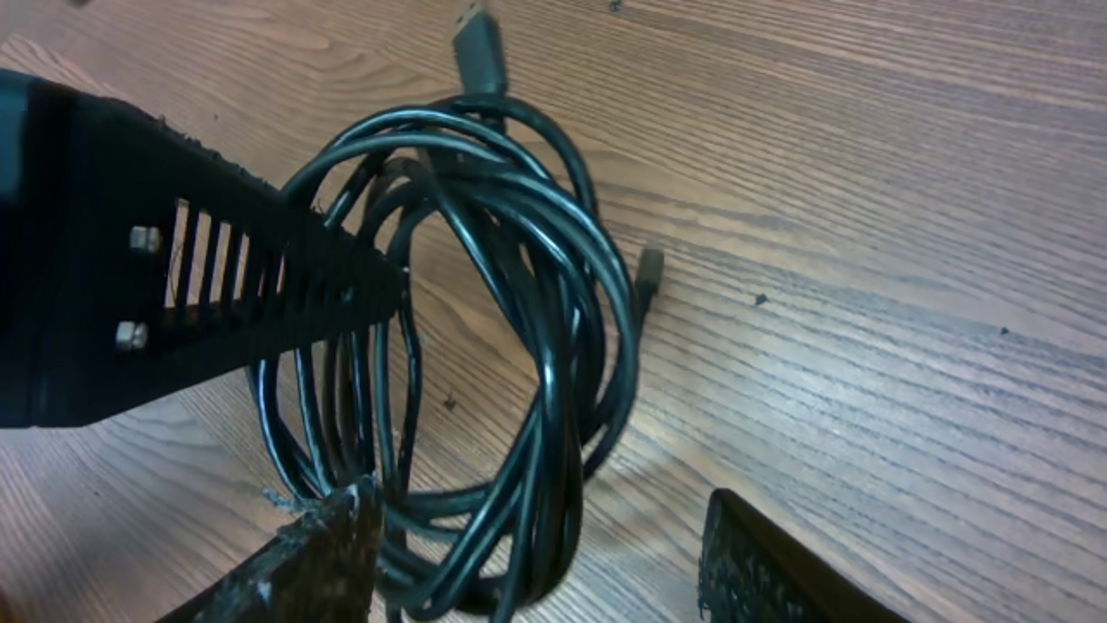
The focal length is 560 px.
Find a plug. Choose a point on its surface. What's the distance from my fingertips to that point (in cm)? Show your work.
Where the fingertips would meet: pixel (547, 514), depth ≈ 9.5 cm
Plug: pixel (481, 44), depth ≈ 38.0 cm
Ahead = object depth − fingertip depth = 38.0 − 9.5 = 28.5 cm
Right of the fingertips ≈ -4.5 cm
Down from the fingertips ≈ -21.4 cm
Straight-line distance = √(ahead² + right² + down²) = √(28.5² + (-4.5)² + (-21.4)²) = 35.9 cm
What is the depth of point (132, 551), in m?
0.37
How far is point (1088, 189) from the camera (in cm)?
24.1
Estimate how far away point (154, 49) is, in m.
0.52
